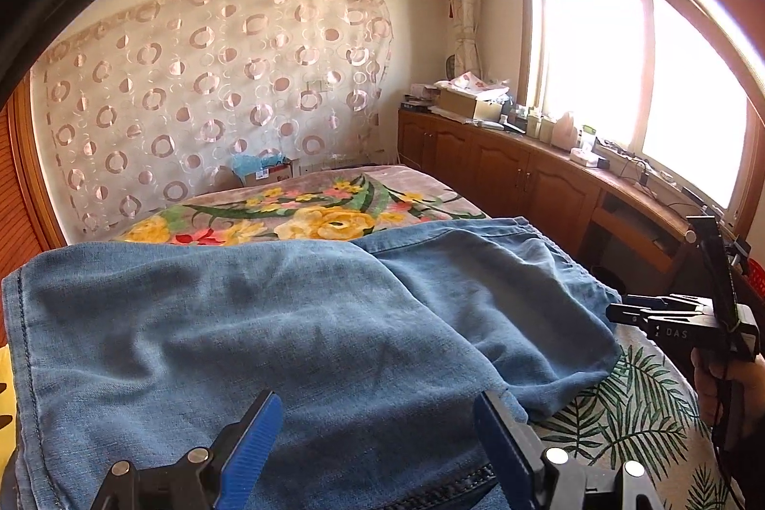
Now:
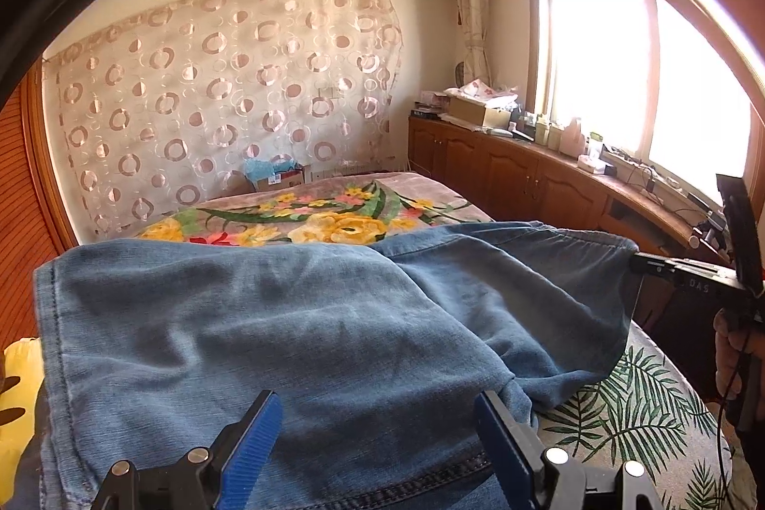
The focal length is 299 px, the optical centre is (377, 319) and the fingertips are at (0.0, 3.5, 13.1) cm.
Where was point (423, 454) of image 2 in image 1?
[407, 475]
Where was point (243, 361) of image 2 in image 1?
[213, 371]
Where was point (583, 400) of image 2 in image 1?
[582, 406]
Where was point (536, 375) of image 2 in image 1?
[533, 382]
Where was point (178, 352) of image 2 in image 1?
[144, 363]
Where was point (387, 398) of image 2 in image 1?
[366, 413]
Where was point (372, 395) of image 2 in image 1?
[350, 409]
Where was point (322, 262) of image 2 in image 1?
[297, 260]
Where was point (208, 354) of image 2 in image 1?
[175, 364]
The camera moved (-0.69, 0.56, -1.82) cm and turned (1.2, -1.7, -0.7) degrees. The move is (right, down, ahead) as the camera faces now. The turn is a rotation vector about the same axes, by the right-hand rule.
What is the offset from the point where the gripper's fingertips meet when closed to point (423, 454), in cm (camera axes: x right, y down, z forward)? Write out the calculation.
Match in image 1: (407, 475)
Lens distortion: too large to triangulate
Depth ≈ 14.2 cm
Right of the camera ≈ 2.4 cm
Down from the camera ≈ 7.0 cm
From the fingertips = (right, down, depth) - fingertips = (2.4, 7.0, 14.2) - (0.0, 3.5, 13.1) = (2.4, 3.5, 1.1) cm
Between the fingers? no
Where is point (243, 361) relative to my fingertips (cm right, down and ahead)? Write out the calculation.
Match in image 1: (213, 371)
Lens distortion: too large to triangulate
Depth ≈ 16.9 cm
Right of the camera ≈ -8.2 cm
Down from the camera ≈ 2.6 cm
From the fingertips = (right, down, depth) - fingertips = (-8.2, 2.6, 16.9) - (0.0, 3.5, 13.1) = (-8.2, -0.9, 3.8) cm
Between the fingers? no
